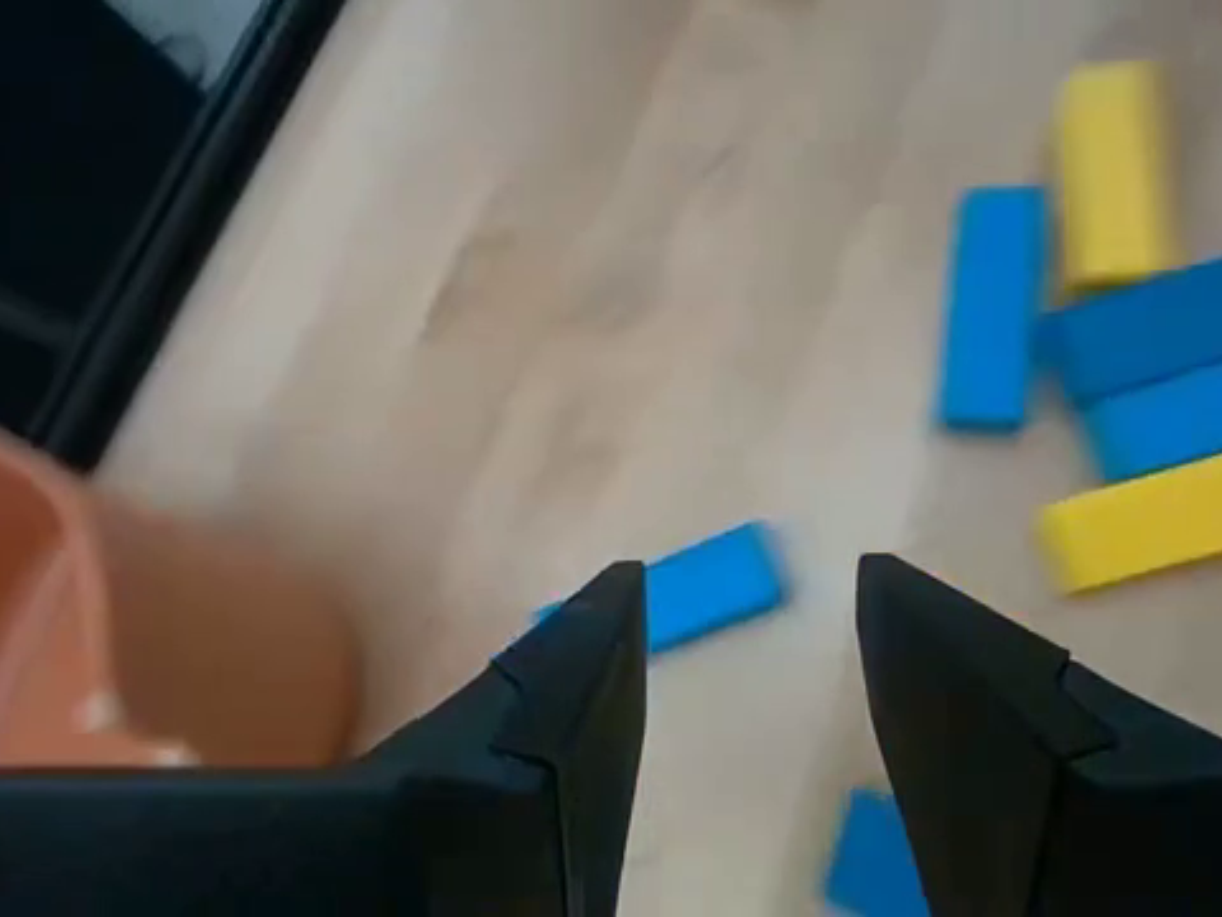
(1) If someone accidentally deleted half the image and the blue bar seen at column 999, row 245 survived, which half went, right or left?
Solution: Left
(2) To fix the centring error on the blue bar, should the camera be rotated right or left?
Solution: Right
